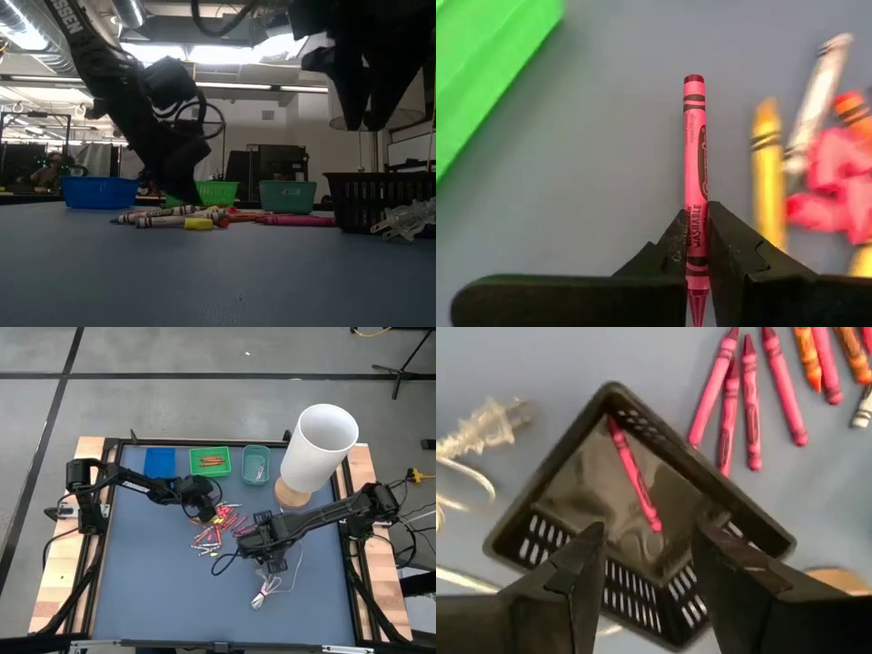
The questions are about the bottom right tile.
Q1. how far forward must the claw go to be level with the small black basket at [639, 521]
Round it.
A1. 4 in ahead.

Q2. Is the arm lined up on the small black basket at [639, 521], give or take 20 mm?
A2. No.

